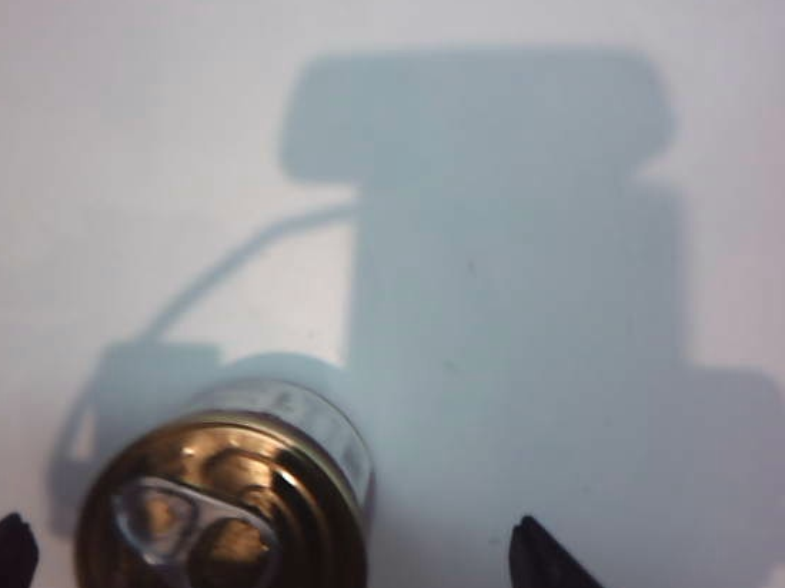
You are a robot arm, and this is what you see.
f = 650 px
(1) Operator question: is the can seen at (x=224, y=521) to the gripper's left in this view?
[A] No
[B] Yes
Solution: [B] Yes
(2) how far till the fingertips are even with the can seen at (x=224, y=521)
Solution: 1.6 centimetres
